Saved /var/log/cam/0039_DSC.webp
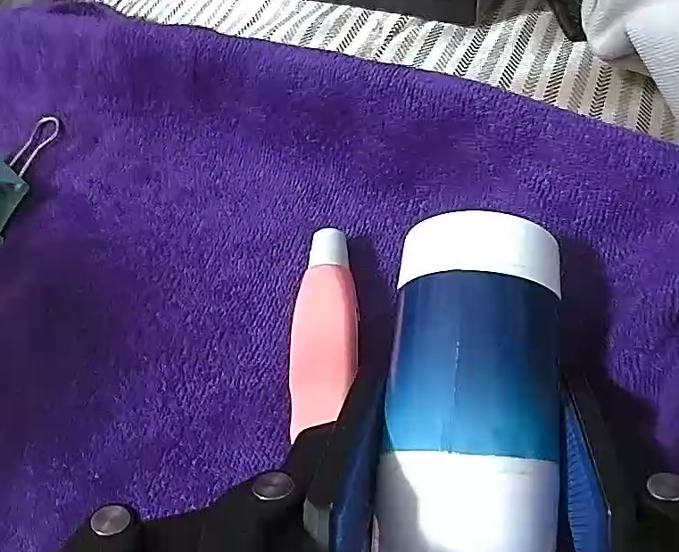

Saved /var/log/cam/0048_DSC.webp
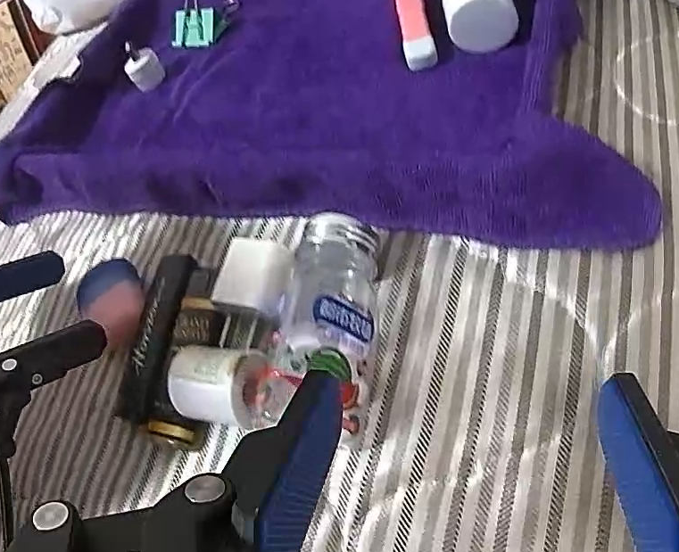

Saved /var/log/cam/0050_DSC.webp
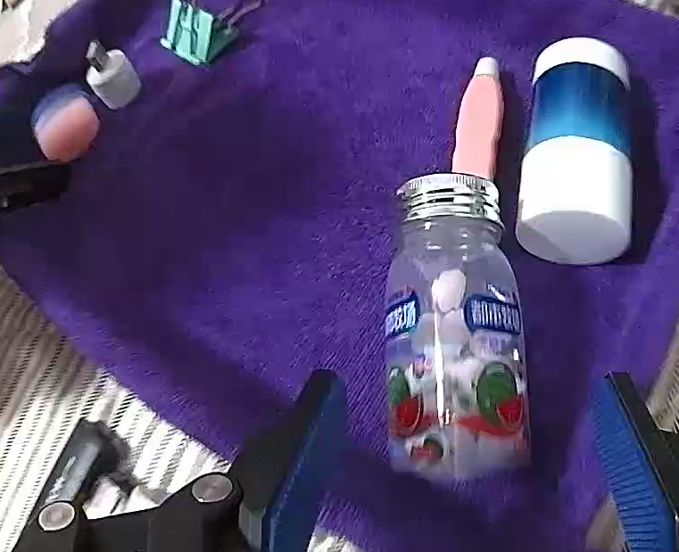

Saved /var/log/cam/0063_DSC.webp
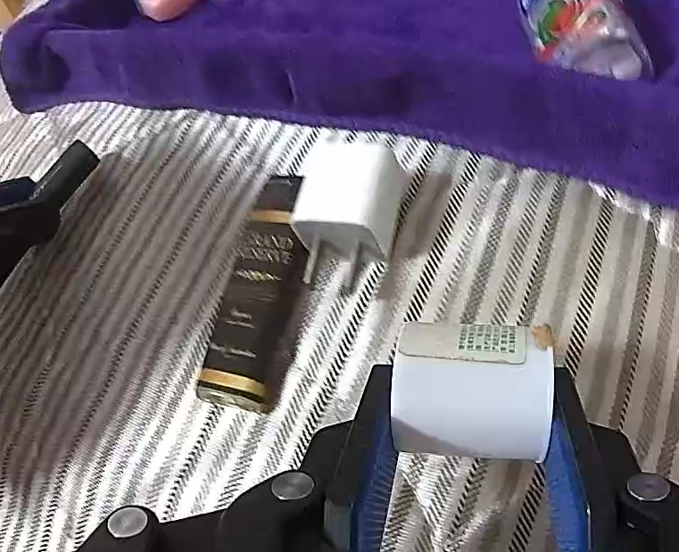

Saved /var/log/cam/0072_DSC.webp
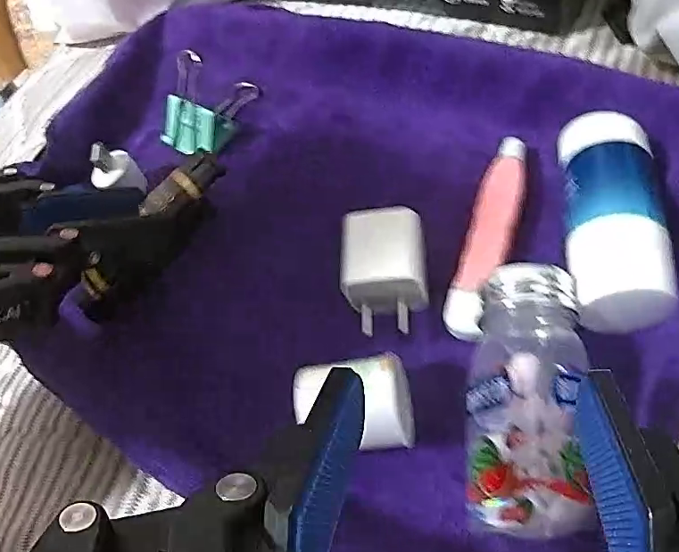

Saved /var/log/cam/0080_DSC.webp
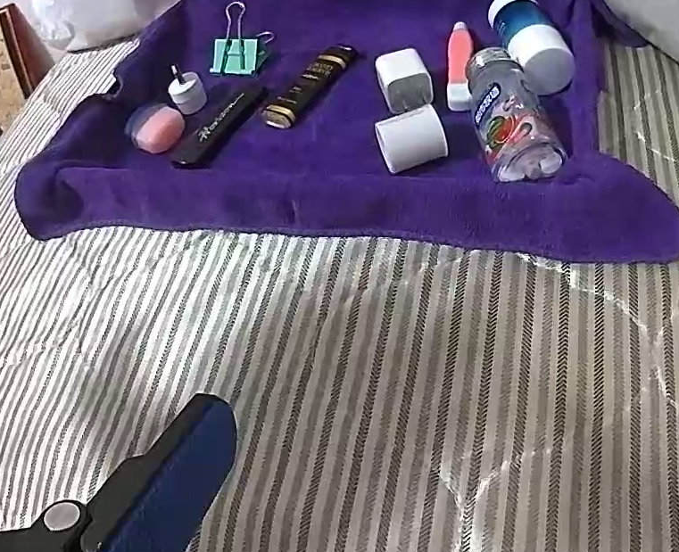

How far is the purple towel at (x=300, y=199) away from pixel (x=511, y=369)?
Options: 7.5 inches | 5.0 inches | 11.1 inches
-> 5.0 inches
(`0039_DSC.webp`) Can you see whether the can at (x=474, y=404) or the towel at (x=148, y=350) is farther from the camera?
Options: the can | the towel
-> the towel
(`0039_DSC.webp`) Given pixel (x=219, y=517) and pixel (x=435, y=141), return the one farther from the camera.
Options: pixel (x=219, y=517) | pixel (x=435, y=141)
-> pixel (x=435, y=141)
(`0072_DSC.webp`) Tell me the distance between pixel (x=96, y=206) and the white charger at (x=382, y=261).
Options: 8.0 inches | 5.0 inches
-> 5.0 inches
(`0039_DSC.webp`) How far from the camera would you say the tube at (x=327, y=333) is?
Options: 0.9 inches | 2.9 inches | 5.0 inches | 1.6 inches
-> 5.0 inches
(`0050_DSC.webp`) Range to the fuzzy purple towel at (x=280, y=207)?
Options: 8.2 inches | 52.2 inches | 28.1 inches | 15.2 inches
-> 8.2 inches
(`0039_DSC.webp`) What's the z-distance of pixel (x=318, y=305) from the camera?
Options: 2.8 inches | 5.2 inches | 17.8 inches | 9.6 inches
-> 5.2 inches
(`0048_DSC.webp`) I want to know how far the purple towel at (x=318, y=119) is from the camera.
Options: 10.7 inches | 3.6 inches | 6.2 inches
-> 10.7 inches
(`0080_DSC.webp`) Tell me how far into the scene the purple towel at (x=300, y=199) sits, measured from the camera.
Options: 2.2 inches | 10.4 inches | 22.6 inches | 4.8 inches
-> 10.4 inches
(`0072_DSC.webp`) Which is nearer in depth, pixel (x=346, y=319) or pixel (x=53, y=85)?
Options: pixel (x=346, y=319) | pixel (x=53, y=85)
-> pixel (x=346, y=319)
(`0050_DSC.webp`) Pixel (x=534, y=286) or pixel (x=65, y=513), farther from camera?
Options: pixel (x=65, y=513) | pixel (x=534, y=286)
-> pixel (x=534, y=286)
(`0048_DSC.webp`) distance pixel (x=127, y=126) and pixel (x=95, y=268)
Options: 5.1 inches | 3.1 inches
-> 5.1 inches
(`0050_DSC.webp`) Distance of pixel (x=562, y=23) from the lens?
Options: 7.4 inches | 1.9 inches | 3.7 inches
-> 7.4 inches
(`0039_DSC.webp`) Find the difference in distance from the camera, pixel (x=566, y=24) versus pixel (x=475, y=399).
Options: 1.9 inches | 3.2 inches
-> 3.2 inches
